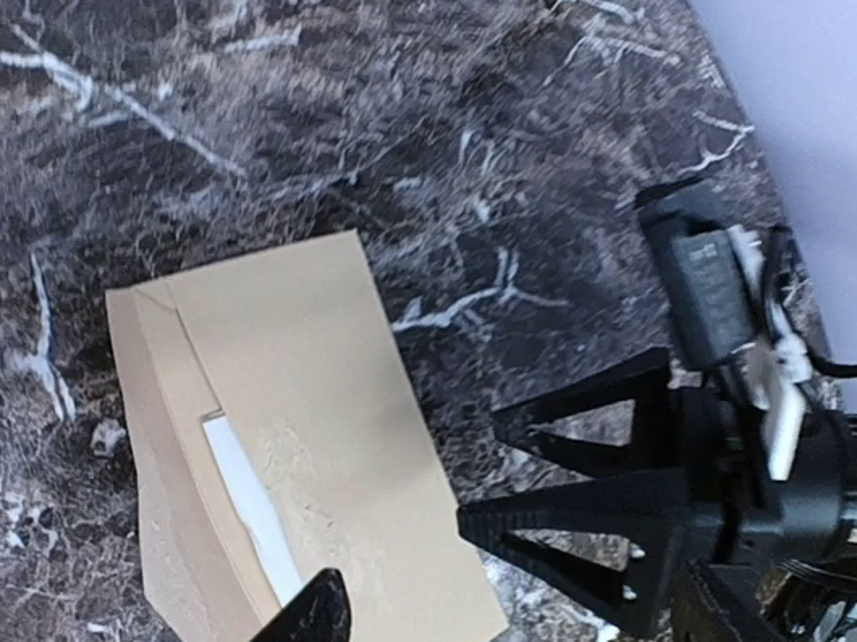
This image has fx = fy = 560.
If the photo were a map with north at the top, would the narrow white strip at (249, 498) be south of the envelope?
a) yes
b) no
a)
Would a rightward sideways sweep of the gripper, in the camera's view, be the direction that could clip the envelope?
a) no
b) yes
a)
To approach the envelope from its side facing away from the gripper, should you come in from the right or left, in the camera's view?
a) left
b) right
a)
